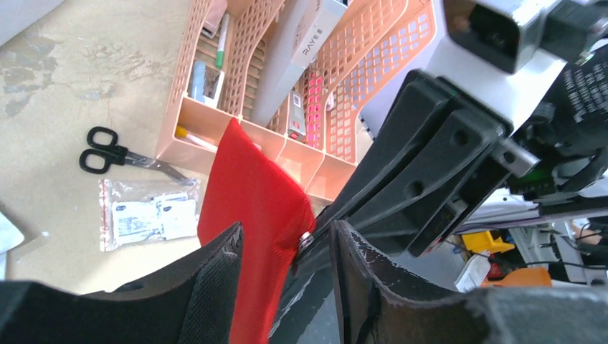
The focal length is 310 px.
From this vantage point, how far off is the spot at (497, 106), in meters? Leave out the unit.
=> 0.153
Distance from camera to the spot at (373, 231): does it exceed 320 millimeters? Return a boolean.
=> False
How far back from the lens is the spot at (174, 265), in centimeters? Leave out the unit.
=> 9.0
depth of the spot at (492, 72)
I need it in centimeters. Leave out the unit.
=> 15.2
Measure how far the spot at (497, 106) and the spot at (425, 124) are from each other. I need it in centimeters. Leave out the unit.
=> 3.6
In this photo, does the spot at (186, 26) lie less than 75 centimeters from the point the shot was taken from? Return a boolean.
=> True
